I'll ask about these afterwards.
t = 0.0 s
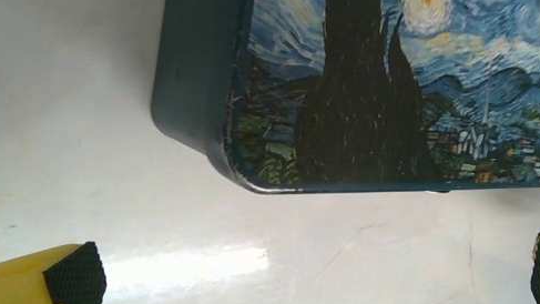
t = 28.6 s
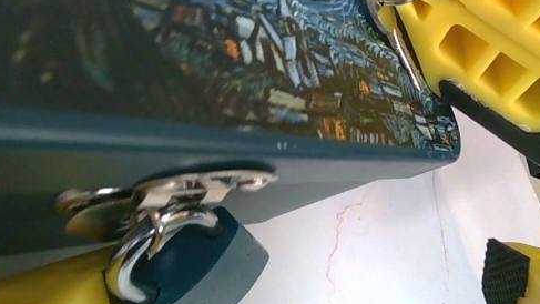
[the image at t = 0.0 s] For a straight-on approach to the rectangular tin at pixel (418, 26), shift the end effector 3 cm to the right and 3 cm up.
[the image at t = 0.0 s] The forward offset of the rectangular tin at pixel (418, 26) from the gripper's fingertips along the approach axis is 6 cm.
